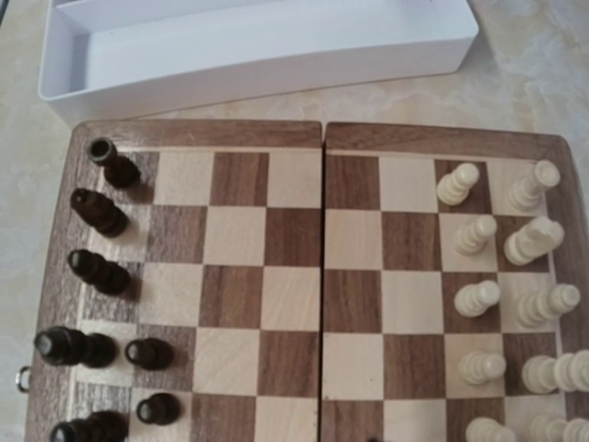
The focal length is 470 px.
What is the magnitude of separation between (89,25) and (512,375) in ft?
1.117

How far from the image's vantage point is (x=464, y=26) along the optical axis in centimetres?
28.0

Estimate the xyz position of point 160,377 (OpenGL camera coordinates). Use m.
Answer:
(-0.061, -0.073, -0.211)

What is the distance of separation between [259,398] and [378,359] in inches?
2.26

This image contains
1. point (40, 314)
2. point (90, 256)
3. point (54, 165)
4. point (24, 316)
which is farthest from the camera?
point (54, 165)

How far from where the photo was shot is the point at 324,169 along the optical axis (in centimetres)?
24.8

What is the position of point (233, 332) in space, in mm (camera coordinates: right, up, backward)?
(-27, -52, -217)

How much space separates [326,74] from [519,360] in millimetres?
192

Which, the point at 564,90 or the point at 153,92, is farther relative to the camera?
the point at 564,90

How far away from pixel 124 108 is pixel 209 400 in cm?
17.7

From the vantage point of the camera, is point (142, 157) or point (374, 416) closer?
point (374, 416)

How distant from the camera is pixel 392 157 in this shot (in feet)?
0.801

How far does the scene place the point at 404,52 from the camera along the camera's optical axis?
10.43 inches

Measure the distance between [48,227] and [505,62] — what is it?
0.315m

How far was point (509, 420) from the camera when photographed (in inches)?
7.90

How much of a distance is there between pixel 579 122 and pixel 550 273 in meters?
0.124

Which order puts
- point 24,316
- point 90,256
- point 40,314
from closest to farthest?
point 90,256
point 40,314
point 24,316

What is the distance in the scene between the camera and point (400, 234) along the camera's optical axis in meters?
0.231

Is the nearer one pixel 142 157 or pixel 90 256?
pixel 90 256

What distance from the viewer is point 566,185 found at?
0.239m

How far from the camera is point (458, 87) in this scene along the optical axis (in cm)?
28.9

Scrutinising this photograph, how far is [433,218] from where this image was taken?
233mm

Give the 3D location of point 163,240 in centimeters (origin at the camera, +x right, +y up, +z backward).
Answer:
(-6.4, -1.0, -23.2)
